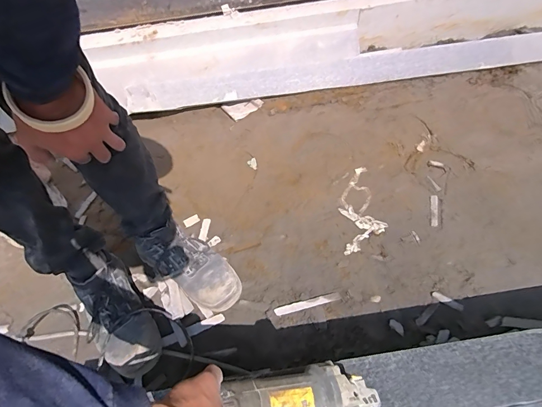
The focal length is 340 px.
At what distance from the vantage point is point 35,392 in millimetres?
229

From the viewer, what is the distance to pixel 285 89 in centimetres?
112.5

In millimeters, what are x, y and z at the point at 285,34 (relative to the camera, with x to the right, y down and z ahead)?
(48, -548, 1103)

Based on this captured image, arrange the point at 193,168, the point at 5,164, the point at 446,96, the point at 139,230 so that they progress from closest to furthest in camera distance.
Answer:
the point at 5,164
the point at 139,230
the point at 193,168
the point at 446,96

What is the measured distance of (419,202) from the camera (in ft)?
2.993

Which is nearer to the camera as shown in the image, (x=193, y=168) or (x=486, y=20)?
(x=193, y=168)

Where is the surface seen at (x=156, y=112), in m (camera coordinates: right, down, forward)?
(-0.386, -0.307, 1.146)

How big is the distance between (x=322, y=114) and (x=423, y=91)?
0.369m

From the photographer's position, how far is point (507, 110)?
1.107 metres

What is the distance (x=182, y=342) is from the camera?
2.399 ft

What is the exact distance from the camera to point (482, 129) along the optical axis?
106.7cm

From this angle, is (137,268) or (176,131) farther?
(176,131)

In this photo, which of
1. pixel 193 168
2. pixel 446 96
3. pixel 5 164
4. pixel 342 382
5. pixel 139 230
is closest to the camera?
pixel 342 382

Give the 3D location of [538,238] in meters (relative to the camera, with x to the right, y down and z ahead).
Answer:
(0.659, 0.086, 0.834)

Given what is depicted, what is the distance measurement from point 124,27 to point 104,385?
3.703 ft

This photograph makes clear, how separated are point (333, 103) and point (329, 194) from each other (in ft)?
1.149

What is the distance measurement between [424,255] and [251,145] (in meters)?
0.579

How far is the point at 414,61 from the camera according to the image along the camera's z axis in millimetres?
1164

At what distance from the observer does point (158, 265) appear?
75.4cm

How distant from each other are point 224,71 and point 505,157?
2.925 ft

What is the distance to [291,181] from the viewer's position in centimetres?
96.9

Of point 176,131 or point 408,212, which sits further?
point 176,131

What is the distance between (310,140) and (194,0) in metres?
0.570
